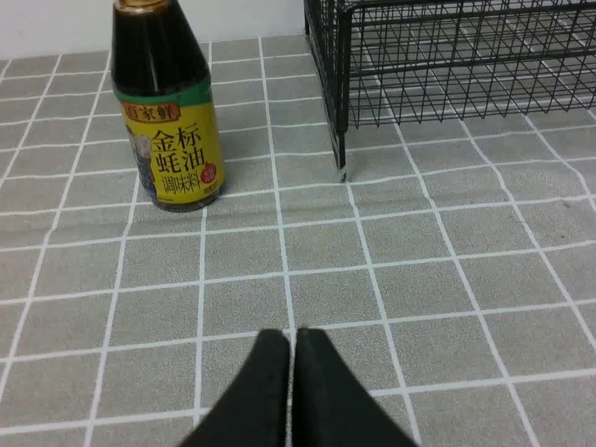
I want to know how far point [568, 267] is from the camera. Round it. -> about 0.31 m
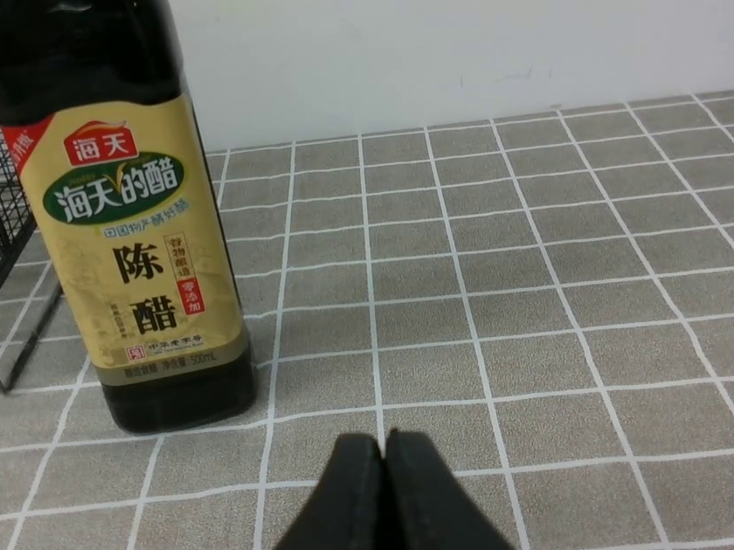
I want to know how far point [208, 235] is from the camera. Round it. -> about 0.32 m
